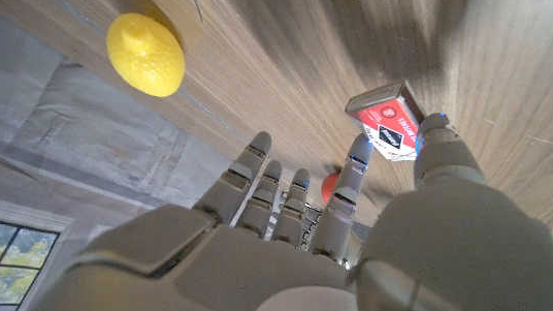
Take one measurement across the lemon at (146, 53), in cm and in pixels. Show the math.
Actual size ~ 5.7 cm
Edge pixels: (127, 82), (164, 26)
Apparent size = sqrt((164 - 127)**2 + (82 - 26)**2) = 67 px
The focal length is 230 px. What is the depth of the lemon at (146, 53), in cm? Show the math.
Distance from the camera = focal length * actual size / apparent size = 230 * 5.7 / 67 = 19.6 cm
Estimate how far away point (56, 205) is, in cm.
44.8
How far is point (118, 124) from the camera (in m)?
0.507
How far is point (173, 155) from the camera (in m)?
0.609
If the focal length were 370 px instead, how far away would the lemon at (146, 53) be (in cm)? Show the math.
Distance from the camera = focal length * actual size / apparent size = 370 * 5.7 / 67 = 31.5 cm
